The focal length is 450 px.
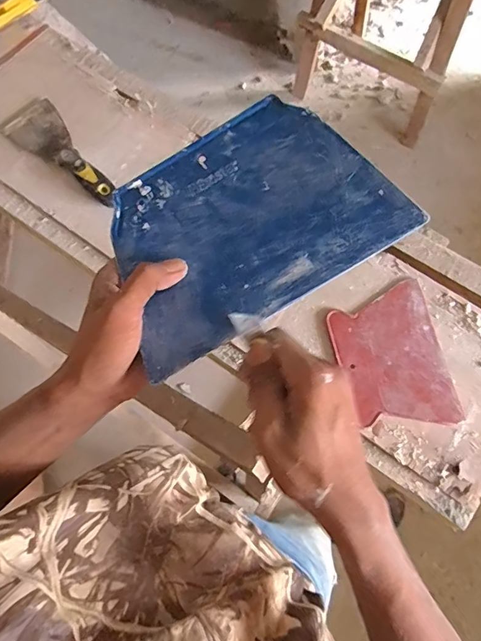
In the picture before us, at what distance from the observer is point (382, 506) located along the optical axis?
29.2 centimetres

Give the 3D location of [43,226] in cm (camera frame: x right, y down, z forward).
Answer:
(-25.1, -12.1, 59.3)

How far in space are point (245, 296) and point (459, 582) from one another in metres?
1.394

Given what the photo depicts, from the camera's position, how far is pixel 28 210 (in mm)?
601

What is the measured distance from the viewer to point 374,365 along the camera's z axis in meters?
0.503

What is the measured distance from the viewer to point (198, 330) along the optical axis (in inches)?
12.53

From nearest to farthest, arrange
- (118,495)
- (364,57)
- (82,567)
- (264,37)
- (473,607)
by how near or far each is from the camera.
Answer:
1. (82,567)
2. (118,495)
3. (473,607)
4. (364,57)
5. (264,37)

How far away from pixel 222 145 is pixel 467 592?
1.472 meters

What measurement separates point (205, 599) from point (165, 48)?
6.975 ft

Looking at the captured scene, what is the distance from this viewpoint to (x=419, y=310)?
51.8 cm

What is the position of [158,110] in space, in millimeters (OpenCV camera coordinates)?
(-112, -292, 632)

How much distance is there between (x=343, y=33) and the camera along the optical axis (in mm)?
1573

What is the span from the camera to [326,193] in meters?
0.315

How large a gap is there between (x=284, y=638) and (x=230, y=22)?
2124mm

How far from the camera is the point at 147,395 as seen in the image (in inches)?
23.33

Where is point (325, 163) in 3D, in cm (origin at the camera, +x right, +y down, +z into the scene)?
(6.2, -11.3, 32.1)

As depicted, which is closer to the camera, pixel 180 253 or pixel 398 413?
pixel 180 253

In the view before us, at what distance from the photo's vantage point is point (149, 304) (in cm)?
32.9

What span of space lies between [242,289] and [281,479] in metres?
0.129

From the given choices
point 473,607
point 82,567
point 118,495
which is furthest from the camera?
point 473,607

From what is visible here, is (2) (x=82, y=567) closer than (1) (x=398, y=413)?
Yes

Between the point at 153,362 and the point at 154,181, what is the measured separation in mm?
138
